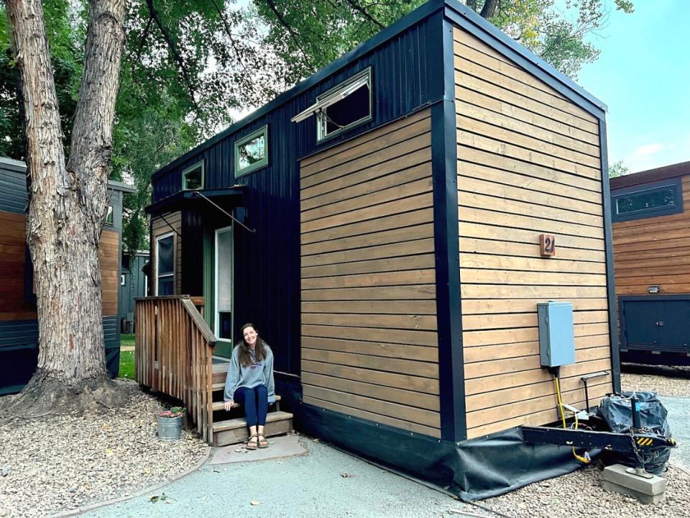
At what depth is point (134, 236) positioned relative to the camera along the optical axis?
1958 centimetres

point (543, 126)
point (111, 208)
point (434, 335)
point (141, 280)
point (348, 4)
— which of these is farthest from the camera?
point (141, 280)

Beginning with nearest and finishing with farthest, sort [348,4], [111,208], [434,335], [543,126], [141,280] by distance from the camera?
[434,335] → [543,126] → [111,208] → [348,4] → [141,280]

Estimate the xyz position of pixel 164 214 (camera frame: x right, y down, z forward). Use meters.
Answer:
(-3.39, -0.84, 9.26)

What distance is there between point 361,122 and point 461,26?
47.9 inches

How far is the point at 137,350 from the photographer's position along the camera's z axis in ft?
22.8

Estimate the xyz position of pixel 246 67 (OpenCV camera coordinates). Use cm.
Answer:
(-280, -540, 1398)

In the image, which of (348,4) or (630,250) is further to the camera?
(348,4)

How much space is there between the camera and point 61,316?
5.83m

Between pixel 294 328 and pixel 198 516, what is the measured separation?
253 centimetres

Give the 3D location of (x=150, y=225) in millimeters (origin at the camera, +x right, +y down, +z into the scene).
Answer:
(-3859, -663, 9805)

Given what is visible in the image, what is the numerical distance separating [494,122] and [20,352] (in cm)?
757

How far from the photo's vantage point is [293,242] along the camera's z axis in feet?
18.9

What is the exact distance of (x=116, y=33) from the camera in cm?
682

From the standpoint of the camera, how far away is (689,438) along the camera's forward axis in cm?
536

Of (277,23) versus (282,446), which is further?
(277,23)

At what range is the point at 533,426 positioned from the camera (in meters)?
4.10

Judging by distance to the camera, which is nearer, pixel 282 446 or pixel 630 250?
pixel 282 446

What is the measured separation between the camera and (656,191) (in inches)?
354

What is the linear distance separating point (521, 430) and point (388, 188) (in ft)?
7.70

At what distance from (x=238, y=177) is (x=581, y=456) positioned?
5342mm

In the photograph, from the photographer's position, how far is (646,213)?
910 centimetres

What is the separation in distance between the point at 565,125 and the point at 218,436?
472 cm
